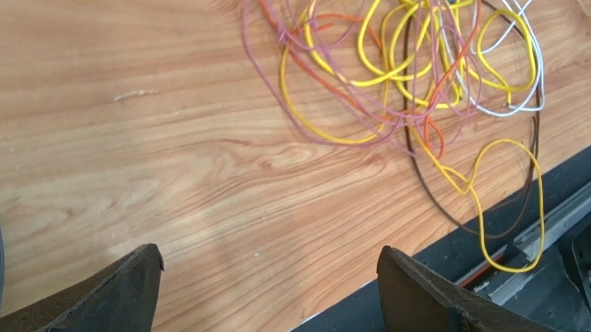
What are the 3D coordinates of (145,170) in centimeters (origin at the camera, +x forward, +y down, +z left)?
(17.6, 0.2, 5.9)

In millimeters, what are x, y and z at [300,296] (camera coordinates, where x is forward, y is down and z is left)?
(207, 61, -2)

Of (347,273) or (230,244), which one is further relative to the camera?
(347,273)

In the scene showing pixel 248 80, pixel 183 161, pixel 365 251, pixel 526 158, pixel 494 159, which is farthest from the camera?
pixel 526 158

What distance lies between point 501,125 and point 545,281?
118 mm

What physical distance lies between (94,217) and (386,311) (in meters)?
0.107

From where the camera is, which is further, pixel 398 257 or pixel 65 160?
pixel 65 160

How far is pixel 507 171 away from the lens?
332mm

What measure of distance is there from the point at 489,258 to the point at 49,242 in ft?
0.855

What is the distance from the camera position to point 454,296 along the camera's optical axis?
9.9 cm

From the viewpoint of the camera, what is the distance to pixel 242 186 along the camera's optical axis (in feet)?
0.660

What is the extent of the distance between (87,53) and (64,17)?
1.5 centimetres

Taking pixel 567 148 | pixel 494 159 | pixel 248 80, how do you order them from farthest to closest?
pixel 567 148
pixel 494 159
pixel 248 80

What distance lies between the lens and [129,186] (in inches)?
6.76

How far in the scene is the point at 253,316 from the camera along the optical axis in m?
0.190

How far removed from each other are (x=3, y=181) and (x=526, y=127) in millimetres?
350

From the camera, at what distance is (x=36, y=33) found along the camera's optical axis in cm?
16.4

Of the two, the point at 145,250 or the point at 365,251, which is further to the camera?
the point at 365,251

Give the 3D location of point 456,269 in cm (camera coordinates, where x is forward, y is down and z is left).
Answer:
(28.6, 6.5, -10.1)

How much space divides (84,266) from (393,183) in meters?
0.168

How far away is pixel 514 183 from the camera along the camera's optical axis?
0.334 metres

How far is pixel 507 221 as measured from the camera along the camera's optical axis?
1.062 feet

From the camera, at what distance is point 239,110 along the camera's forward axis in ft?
0.683
